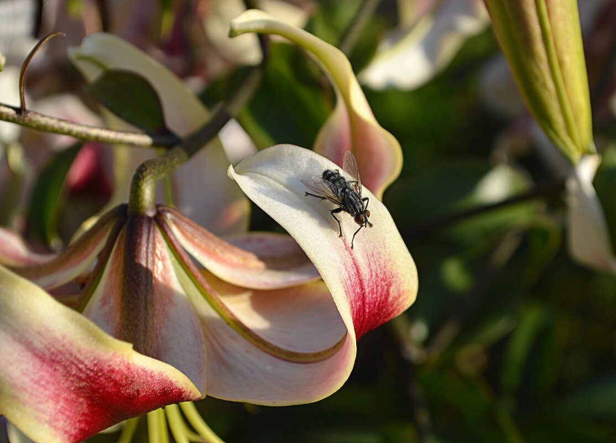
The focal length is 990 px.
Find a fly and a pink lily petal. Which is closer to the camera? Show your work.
Fly: at (342, 193), depth ≈ 16.0 cm
Pink lily petal: at (182, 123), depth ≈ 20.1 cm
Comparison: 16.0 < 20.1
Closer to the camera: fly
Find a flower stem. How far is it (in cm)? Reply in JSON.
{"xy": [184, 150], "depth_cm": 17.6}
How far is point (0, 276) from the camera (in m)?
0.145
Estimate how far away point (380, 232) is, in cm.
15.5
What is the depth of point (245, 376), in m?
0.174
